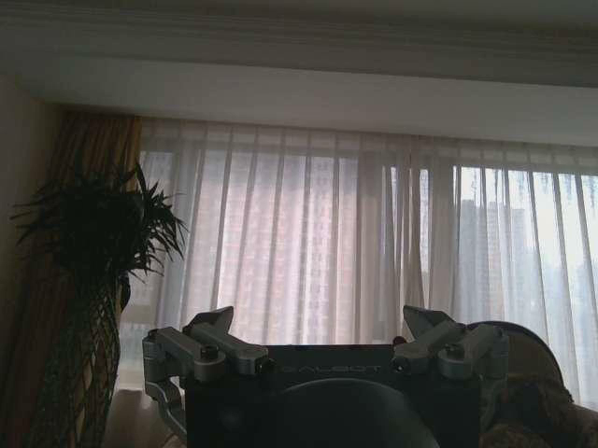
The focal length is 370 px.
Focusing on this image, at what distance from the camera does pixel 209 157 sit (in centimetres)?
262.9

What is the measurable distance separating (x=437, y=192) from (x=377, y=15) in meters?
1.322

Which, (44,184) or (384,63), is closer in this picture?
(384,63)

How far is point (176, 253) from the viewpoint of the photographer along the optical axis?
8.129 ft

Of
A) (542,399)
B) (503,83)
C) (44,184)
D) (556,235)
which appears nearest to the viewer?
(542,399)

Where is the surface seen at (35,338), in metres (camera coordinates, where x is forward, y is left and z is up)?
(2.190, 1.585, -0.661)

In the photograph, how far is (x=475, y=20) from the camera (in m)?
1.720

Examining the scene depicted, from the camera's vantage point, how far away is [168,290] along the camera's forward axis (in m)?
2.447

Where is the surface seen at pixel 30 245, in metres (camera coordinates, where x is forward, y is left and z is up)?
(2.286, 1.689, -0.105)

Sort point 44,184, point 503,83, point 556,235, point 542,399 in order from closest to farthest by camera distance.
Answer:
point 542,399, point 503,83, point 44,184, point 556,235

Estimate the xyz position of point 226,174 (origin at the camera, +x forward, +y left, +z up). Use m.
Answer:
(2.596, 0.519, 0.383)

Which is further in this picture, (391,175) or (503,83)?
(391,175)

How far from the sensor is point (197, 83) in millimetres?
2007

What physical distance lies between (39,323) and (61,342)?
749mm

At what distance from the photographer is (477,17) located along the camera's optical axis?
1.705 meters

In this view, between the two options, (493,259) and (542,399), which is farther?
(493,259)

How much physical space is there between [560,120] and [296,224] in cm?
171.5

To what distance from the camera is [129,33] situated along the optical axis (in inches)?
71.06

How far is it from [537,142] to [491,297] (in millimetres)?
1104

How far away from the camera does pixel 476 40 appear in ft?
5.899

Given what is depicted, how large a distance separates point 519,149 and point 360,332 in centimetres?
178.5

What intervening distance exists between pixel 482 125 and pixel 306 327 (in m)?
1.706

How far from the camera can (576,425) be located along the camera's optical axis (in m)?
1.469
